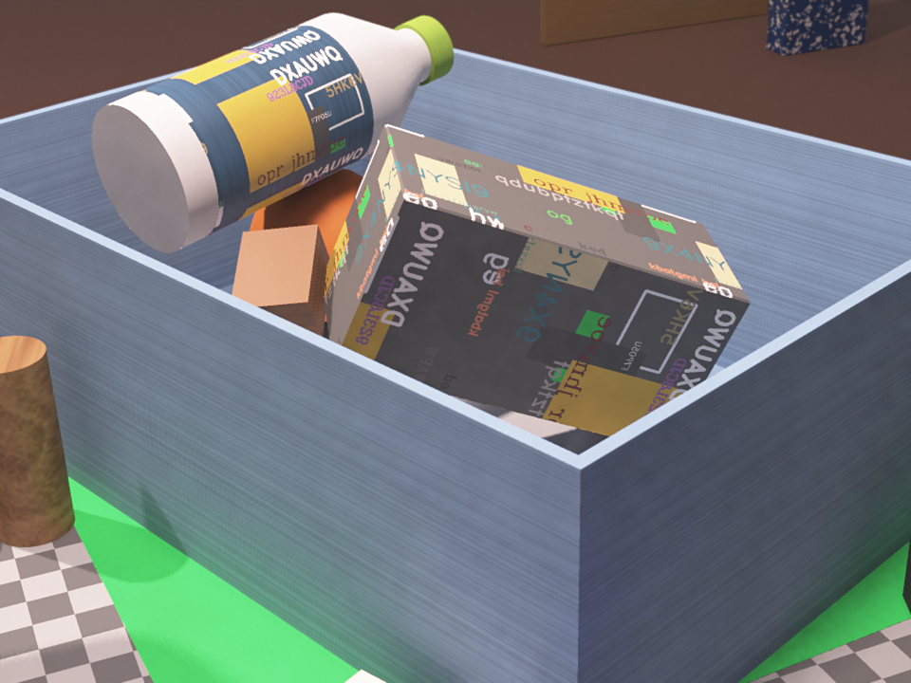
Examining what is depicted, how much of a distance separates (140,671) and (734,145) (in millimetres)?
325

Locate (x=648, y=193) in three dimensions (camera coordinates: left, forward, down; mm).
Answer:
(-88, 667, -68)

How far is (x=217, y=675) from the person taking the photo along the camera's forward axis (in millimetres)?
491

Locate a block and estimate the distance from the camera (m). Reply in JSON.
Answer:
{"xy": [285, 274], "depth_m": 0.557}

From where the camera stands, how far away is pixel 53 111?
66.1cm

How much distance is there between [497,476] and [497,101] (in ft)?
1.152

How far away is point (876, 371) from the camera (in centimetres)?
48.4

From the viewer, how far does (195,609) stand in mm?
524

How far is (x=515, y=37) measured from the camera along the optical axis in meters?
3.515

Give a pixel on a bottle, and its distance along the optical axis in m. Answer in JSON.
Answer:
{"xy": [259, 123], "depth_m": 0.597}

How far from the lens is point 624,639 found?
1.375ft

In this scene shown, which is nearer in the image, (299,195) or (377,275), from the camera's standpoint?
(377,275)

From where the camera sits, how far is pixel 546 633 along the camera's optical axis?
410 mm

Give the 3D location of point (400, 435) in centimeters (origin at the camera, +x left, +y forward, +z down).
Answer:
(1.6, 42.7, 2.8)

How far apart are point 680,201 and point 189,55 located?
2952 millimetres

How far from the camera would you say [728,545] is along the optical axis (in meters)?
0.447

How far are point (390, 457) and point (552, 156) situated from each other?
0.302 metres

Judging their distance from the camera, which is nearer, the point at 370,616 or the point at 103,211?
the point at 370,616

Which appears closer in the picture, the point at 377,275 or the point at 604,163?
the point at 377,275
